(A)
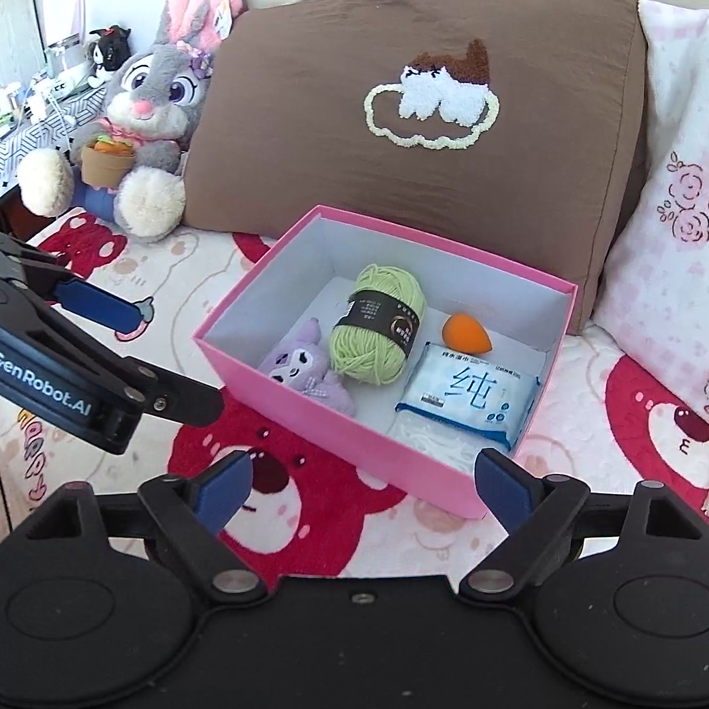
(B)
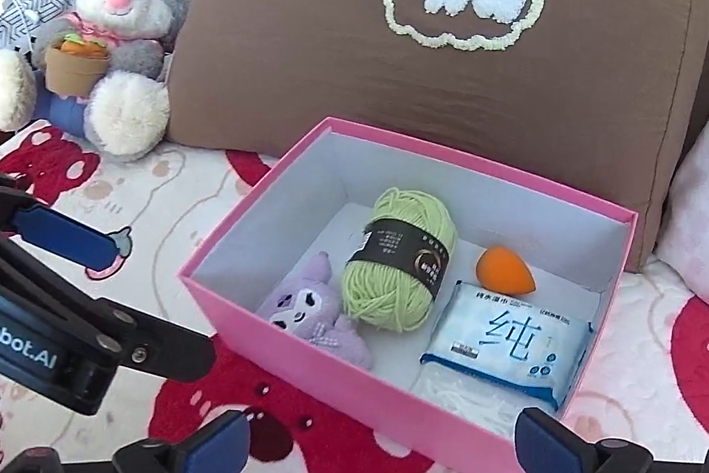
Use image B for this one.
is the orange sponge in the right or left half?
right
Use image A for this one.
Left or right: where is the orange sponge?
right
